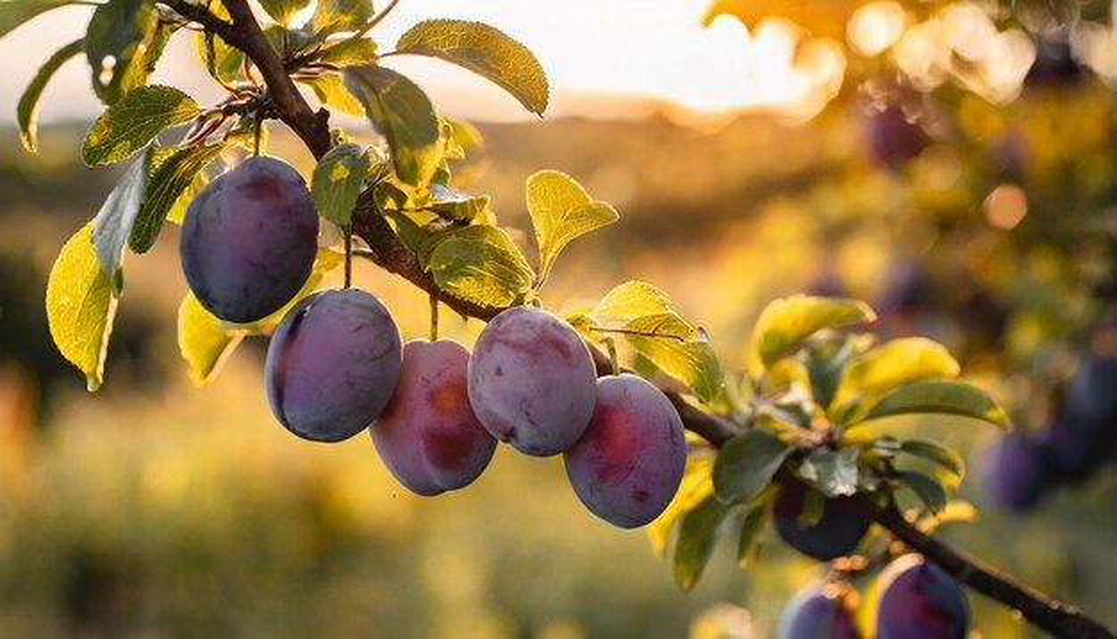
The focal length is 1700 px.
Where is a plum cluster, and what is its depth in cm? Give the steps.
Position in the image: (423, 379)
Opposite edges: (184, 243), (673, 493)
Span in the image = √((673 − 184)² + (493 − 243)²) = 549 px
Real span ≈ 16.5 cm
Distance = focal length × real span / span in the image = 1700 × 16.5 / 549 = 51.1 cm
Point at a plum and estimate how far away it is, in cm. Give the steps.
Position in the image: (250, 240)
Opposite edges: (223, 318), (277, 159)
Span in the image = √((277 − 223)² + (318 − 159)²) = 168 px
Real span ≈ 4.9 cm
Distance = focal length × real span / span in the image = 1700 × 4.9 / 168 = 49.6 cm
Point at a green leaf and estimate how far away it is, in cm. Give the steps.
Position in the image: (81, 307)
Opposite edges: (74, 234), (90, 390)
Span in the image = √((90 − 74)² + (390 − 234)²) = 157 px
Real span ≈ 4.8 cm
Distance = focal length × real span / span in the image = 1700 × 4.8 / 157 = 52.0 cm
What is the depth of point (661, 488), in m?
0.533
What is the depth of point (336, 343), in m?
0.504
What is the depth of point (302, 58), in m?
0.521
